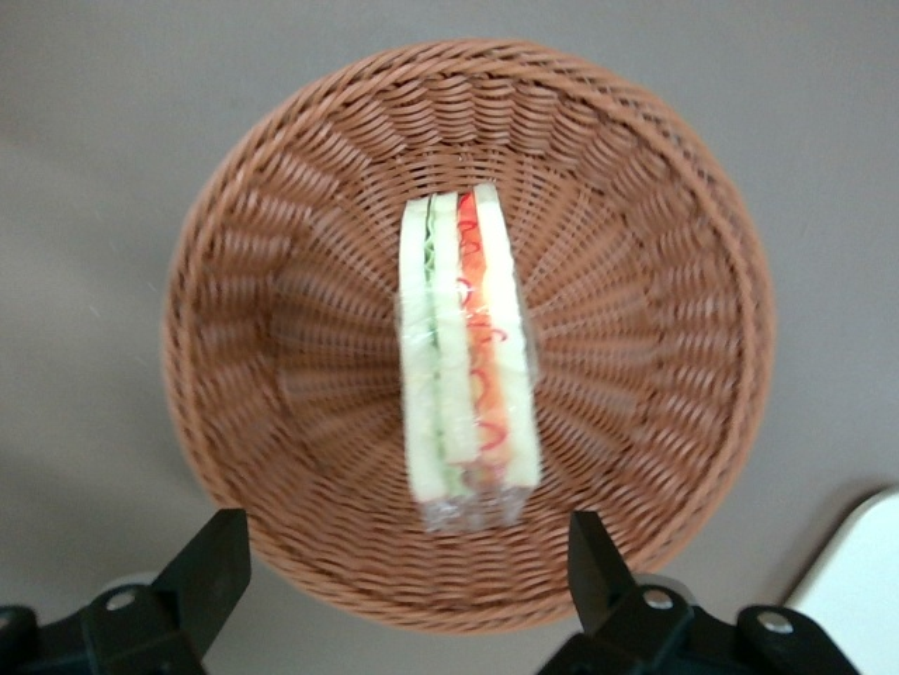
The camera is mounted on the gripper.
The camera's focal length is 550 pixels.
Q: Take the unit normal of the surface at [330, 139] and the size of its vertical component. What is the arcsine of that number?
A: 27 deg.
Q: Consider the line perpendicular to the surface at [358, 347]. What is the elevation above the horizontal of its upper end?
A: 82 deg.
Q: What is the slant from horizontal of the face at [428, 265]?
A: 46 deg.
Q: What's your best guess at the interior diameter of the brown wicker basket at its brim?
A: 27.2 cm.
